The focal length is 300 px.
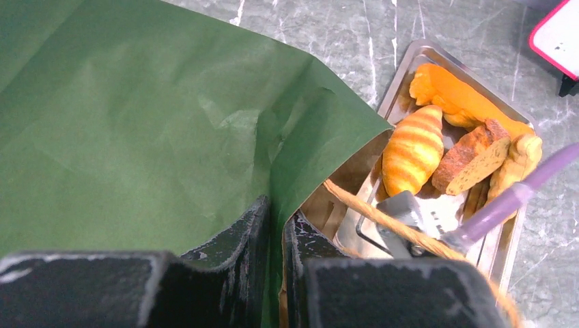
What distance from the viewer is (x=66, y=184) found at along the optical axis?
0.815 ft

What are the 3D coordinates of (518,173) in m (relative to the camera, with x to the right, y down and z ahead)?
(0.292, 0.009, 0.370)

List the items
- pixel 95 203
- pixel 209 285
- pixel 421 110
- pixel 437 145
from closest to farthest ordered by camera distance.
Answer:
pixel 209 285
pixel 95 203
pixel 437 145
pixel 421 110

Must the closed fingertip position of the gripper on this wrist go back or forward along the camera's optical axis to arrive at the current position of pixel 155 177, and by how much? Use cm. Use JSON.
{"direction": "forward", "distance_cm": 11.5}

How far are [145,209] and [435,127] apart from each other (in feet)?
1.094

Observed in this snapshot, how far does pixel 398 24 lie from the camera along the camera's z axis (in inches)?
17.01

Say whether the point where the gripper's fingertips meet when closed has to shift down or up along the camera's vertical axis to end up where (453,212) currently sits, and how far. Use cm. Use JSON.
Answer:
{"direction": "down", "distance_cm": 4.5}

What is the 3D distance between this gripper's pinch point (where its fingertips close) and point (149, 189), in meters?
0.161

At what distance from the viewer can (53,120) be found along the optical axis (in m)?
0.255

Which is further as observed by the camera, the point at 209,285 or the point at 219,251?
the point at 219,251

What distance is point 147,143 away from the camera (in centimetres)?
26.9

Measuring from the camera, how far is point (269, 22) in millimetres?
372

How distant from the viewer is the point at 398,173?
0.343 meters

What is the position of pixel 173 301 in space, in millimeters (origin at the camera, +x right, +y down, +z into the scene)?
(-13, 15, 33)

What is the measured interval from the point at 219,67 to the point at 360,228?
23.3 cm

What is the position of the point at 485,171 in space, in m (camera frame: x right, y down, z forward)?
(0.252, 0.008, 0.375)

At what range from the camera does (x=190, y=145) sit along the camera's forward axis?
0.903 feet

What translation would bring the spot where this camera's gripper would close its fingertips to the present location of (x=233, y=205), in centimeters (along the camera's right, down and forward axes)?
(-4.6, 2.0, 12.7)

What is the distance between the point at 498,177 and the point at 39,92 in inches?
20.48

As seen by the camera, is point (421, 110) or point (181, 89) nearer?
point (181, 89)

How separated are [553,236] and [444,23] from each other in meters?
0.360

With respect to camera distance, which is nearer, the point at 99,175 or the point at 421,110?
the point at 99,175

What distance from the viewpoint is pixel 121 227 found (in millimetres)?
248

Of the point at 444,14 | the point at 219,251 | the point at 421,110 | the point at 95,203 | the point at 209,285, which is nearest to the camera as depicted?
the point at 209,285

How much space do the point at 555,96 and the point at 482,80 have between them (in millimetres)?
172

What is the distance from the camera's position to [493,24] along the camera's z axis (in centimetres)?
49.3

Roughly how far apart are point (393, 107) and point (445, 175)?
0.112m
